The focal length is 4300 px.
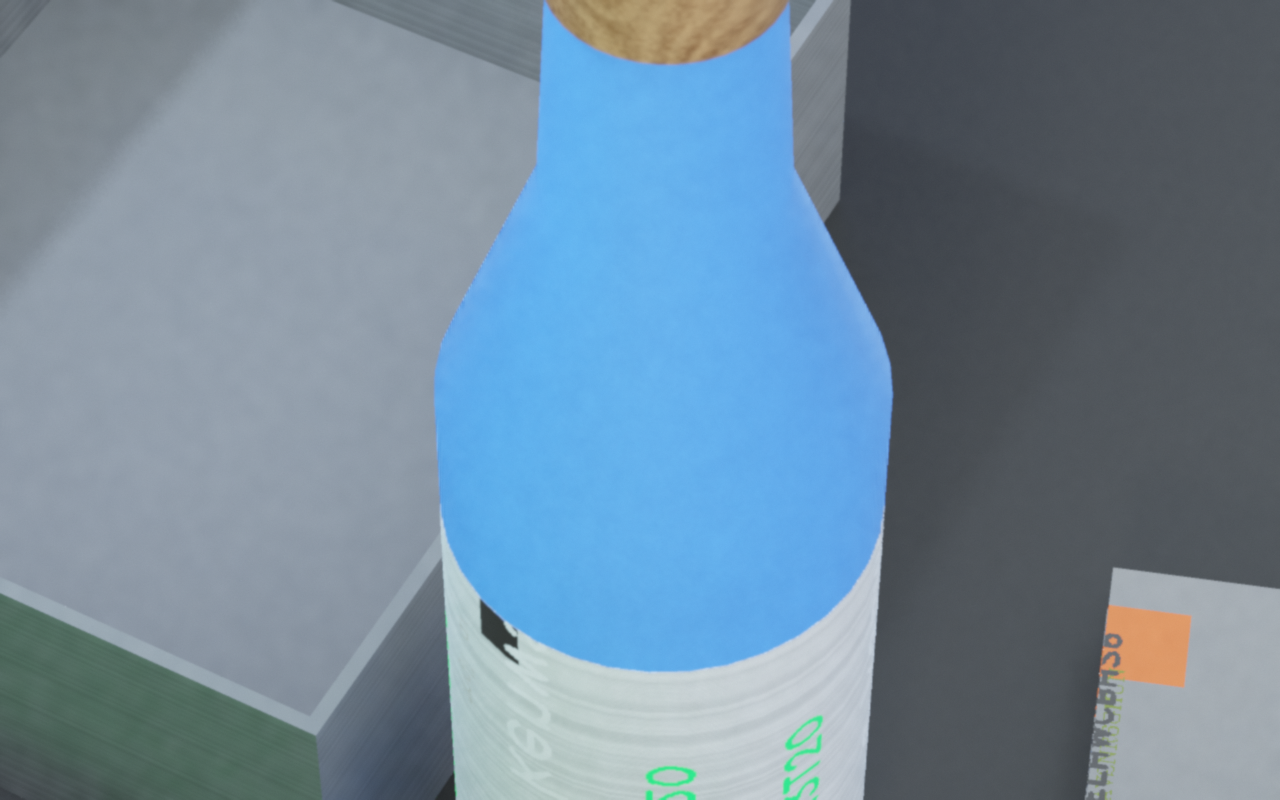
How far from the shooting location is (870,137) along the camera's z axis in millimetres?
778

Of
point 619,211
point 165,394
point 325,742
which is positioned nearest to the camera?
point 619,211

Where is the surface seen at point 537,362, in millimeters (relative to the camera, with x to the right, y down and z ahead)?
(-13, -5, 536)

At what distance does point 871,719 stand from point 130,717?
0.124 meters

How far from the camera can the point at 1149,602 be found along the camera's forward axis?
697mm

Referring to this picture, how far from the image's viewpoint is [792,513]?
21.47 inches

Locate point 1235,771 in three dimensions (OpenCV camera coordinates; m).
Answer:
(0.094, 0.058, 0.676)

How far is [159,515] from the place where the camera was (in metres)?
0.719

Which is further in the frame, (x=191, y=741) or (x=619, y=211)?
(x=191, y=741)

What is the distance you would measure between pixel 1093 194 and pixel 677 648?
235mm

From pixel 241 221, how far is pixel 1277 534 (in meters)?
0.190

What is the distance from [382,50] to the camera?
787mm

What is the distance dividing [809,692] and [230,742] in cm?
10.5

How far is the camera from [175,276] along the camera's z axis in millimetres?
752

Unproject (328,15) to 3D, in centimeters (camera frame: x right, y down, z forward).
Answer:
(-5.7, -7.1, 79.2)

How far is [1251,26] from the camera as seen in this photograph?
0.795 meters

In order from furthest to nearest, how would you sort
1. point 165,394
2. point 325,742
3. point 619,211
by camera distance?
point 165,394 → point 325,742 → point 619,211

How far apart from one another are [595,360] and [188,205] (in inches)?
9.69

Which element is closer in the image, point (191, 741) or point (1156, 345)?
point (191, 741)

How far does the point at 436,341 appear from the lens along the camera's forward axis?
74.3cm

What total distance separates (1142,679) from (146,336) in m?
0.184

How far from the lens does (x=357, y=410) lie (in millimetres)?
733
